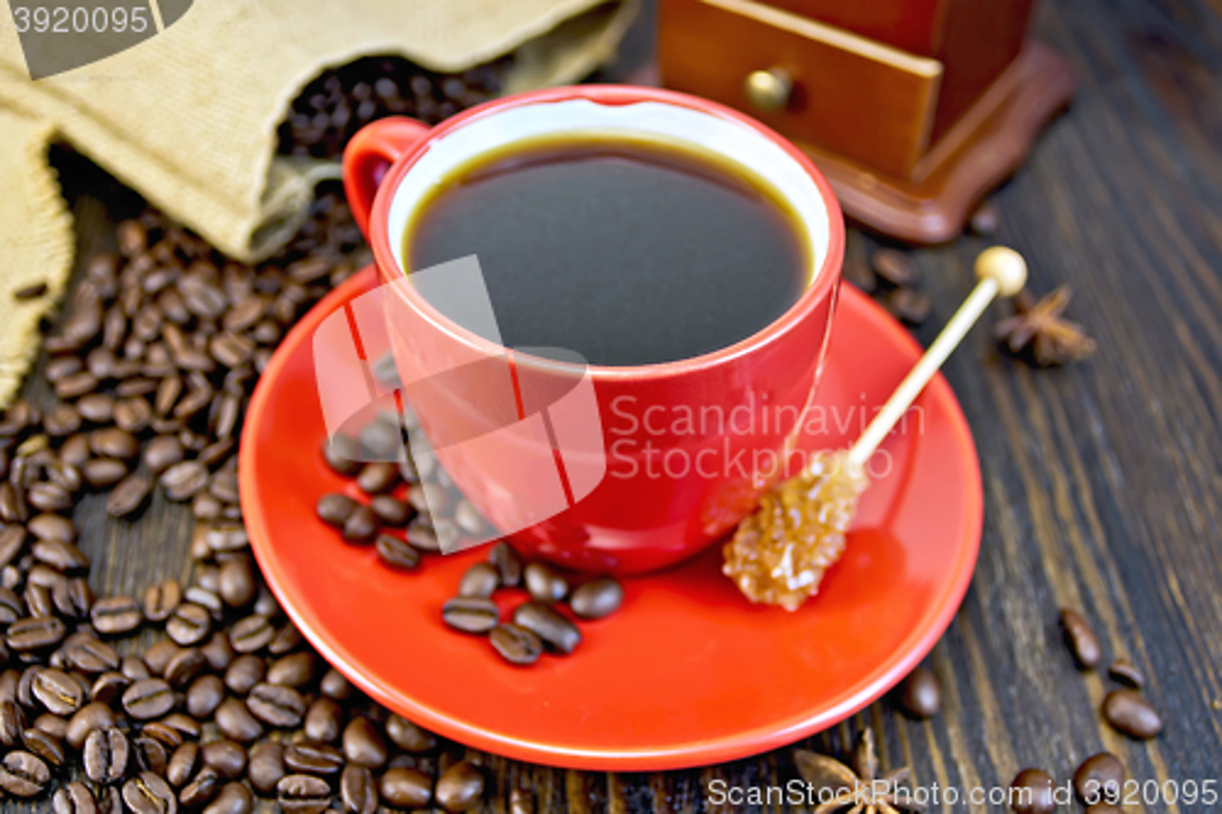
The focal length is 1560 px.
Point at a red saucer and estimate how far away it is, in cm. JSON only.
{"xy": [665, 622], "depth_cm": 30.3}
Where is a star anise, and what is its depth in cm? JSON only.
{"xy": [1044, 331], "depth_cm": 37.8}
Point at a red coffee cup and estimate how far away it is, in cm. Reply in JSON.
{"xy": [575, 414], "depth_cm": 26.6}
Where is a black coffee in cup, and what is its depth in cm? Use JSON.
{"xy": [619, 245], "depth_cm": 30.8}
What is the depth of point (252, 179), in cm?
37.2
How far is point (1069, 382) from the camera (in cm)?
37.7
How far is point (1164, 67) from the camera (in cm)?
46.7
